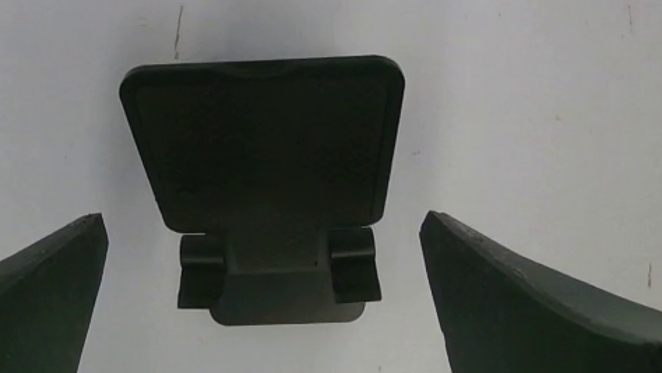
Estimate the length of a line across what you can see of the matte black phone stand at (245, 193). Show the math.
True span ~ 6.9 cm
Opposite edges: (155, 197), (386, 187)
Span in pixels = sqrt((386 - 155)**2 + (197 - 187)**2) = 231 px
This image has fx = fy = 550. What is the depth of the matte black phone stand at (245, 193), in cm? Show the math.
Depth = focal length * true span / span in pixels = 550 * 6.9 / 231 = 16.4 cm
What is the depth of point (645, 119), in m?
0.251
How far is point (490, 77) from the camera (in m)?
0.255
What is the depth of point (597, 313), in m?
0.079
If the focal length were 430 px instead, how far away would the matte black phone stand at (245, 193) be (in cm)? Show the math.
Depth = focal length * true span / span in pixels = 430 * 6.9 / 231 = 12.8 cm
